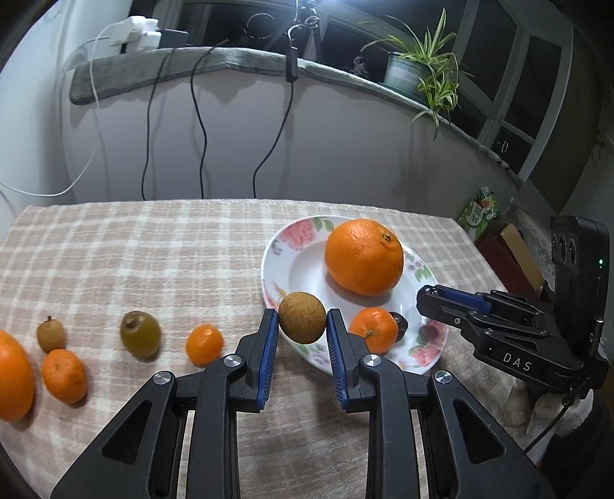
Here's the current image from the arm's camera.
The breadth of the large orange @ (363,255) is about 2.7 in.
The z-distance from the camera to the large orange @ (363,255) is 7.1 in.
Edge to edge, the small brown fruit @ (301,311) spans 0.9 in.
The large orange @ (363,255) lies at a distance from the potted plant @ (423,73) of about 20.4 in.
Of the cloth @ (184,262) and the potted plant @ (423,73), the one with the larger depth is the potted plant.
